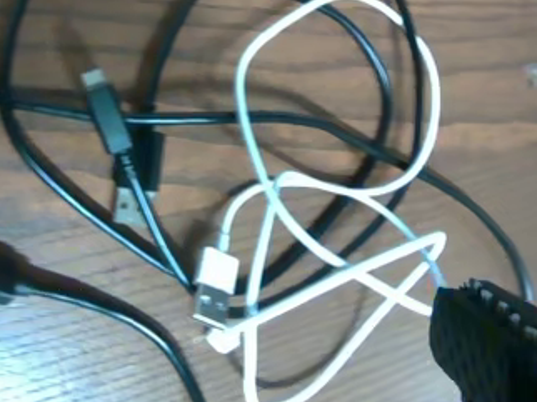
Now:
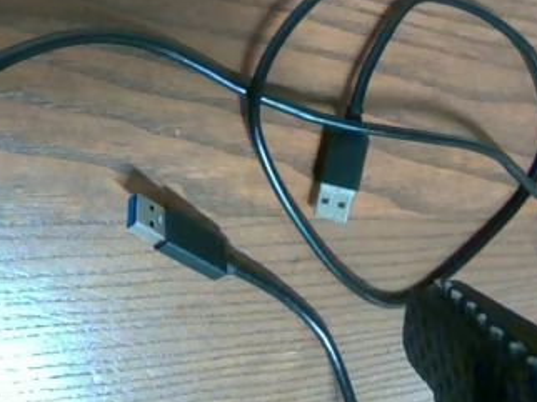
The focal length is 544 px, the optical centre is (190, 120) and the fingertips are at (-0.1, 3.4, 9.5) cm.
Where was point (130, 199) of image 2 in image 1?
out of view
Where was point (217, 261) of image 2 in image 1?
[6, 286]
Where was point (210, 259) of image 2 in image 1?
out of view
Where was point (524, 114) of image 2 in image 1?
[354, 78]
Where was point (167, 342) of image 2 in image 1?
out of view
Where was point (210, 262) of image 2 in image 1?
out of view
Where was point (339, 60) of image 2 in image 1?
[125, 55]
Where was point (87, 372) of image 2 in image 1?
out of view
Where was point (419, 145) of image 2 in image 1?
[235, 128]
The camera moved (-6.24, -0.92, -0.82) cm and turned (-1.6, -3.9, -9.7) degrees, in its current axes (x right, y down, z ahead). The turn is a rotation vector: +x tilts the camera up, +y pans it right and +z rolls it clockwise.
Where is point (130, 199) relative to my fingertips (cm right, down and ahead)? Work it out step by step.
Same point in image 1: out of view, so can't triangulate
Depth by eye ≈ 17.0 cm
Right of the camera = (x - centre x) × depth / focal length = (130 - 190) × 17.0 / 544 = -1.9 cm
Down from the camera = (y - centre y) × depth / focal length = (199 - 120) × 17.0 / 544 = 2.5 cm
From the fingertips = (right, down, depth) - fingertips = (-1.9, 2.5, 17.0) - (-0.1, 3.4, 9.5) = (-1.8, -0.9, 7.5) cm
If I closed now, would that point be between the fingertips? no
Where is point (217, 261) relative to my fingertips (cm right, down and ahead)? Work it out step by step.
Same point in image 1: (6, 286)
Lens distortion: small
Without the rotation = (6, 286) rotated by (1.6, 3.9, 9.7) degrees = (24, 237)
Shift in x = 24 - 217 = -193 px
Pixels from centre = 24 - 190 = -166 px
Depth = (focal length × move right - pixels from centre × move ahead) / shift = (544 × (-6.24) - (-166) × (-0.82)) / (-193) = (-3394.56 - 136.12) / (-193) = -3530.68 / (-193) = 18.3 cm
Right of the camera = (x - centre x) × depth / focal length = (217 - 190) × 18.3 / 544 = 0.9 cm
Down from the camera = (y - centre y) × depth / focal length = (261 - 120) × 18.3 / 544 = 4.7 cm
From the fingertips = (right, down, depth) - fingertips = (0.9, 4.7, 18.3) - (-0.1, 3.4, 9.5) = (1.0, 1.3, 8.8) cm
If I closed now, would that point be between the fingertips? no
